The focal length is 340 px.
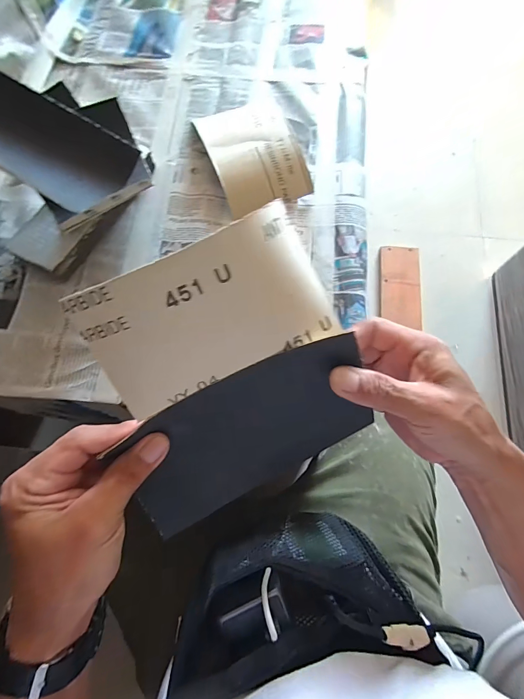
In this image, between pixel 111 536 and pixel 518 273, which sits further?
pixel 518 273

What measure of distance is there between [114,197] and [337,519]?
406mm

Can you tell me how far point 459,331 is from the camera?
0.870m

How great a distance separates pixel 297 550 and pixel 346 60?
0.629 meters

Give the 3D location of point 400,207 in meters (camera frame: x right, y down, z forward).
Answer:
(0.408, -0.418, 1.013)

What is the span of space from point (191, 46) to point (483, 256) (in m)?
0.839

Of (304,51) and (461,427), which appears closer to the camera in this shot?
(461,427)

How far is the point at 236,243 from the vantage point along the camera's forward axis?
0.201 meters

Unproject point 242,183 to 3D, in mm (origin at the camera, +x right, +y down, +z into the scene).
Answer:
(-23, -195, 404)

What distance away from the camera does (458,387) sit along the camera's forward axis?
0.233 metres

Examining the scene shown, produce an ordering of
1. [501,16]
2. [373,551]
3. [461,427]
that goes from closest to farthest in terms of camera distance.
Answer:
[461,427], [373,551], [501,16]

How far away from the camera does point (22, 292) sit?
0.389m

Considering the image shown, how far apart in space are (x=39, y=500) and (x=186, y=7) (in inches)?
27.75

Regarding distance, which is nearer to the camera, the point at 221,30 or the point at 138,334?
the point at 138,334

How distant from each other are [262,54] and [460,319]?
71.9 cm

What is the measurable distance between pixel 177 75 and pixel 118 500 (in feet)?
1.835

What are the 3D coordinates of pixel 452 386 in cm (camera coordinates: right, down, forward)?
(12.9, 2.5, 23.3)

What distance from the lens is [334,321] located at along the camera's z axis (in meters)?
0.249

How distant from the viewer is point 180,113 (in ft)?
1.540

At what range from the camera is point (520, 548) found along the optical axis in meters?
0.259

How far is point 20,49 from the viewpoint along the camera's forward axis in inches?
17.92

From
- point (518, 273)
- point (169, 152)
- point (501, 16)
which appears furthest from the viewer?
point (501, 16)

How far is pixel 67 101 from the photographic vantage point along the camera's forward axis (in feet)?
1.282
